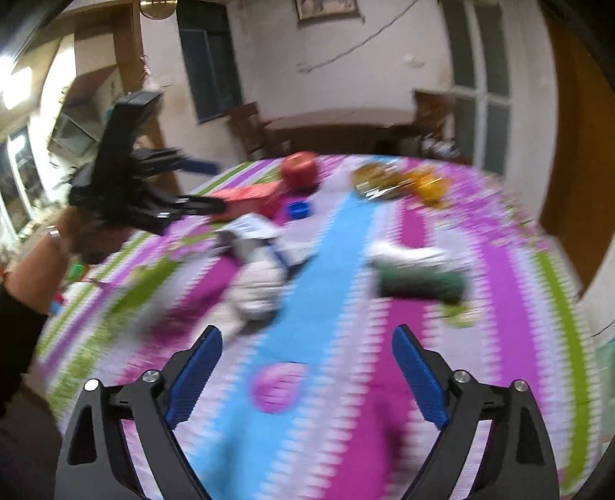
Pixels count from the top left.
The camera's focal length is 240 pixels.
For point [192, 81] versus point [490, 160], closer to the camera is point [192, 81].
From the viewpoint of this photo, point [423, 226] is 27.9 centimeters away.
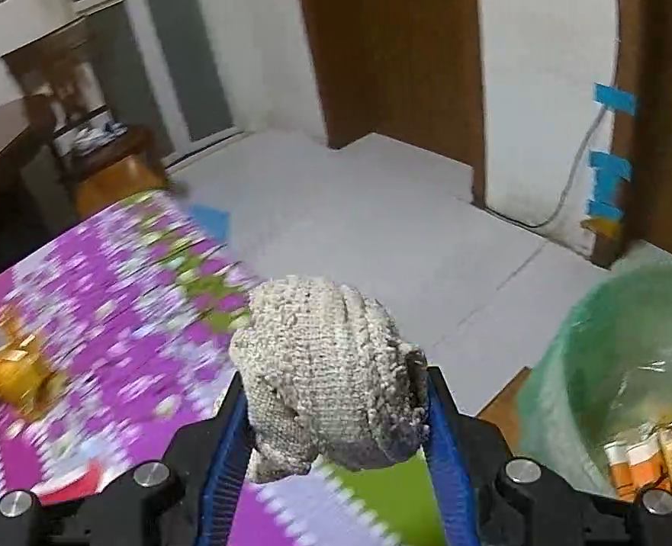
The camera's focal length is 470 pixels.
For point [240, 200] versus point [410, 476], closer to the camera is point [410, 476].
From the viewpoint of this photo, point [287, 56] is 209.2 centimeters away.
